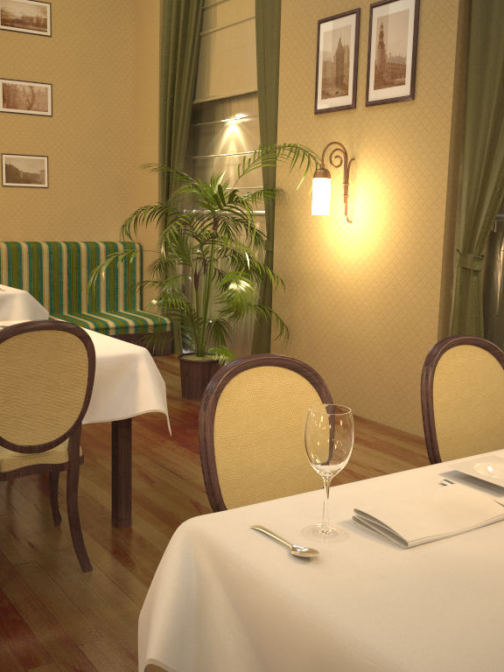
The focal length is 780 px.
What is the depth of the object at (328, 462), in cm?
136.4
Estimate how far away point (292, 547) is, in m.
1.33
